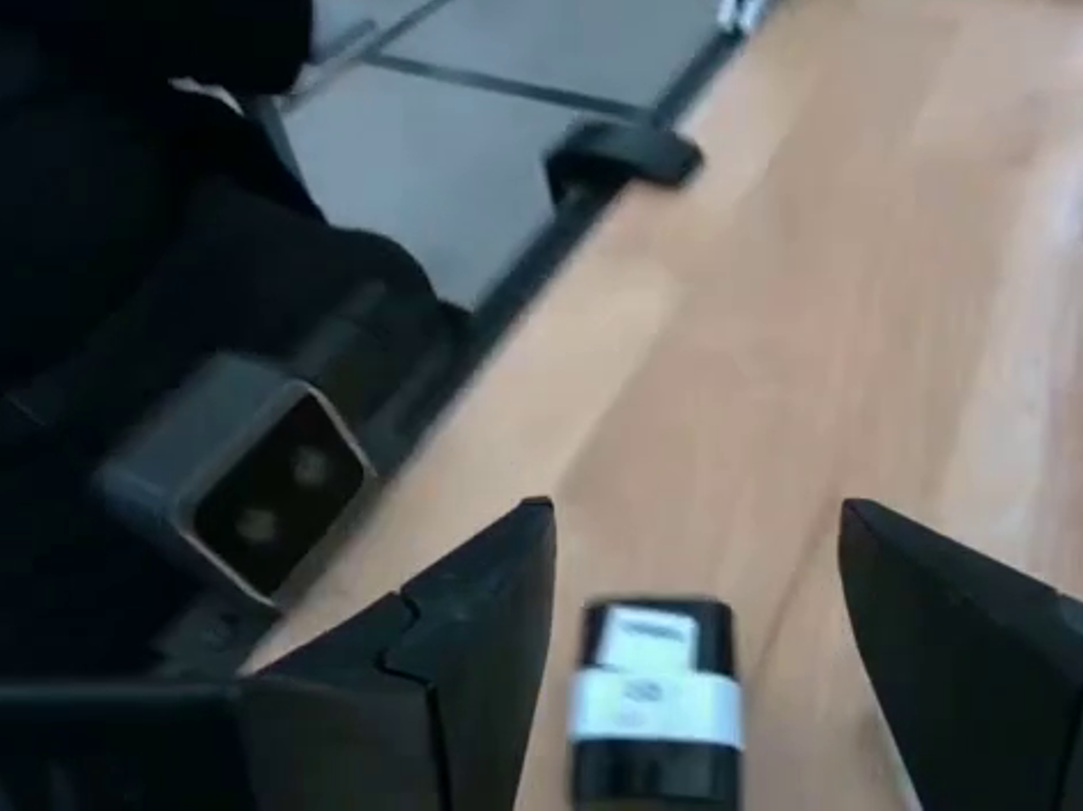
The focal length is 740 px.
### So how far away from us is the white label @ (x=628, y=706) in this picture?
About 14 cm

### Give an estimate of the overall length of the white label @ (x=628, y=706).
About 3 cm

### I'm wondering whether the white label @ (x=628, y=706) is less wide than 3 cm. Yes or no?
Yes

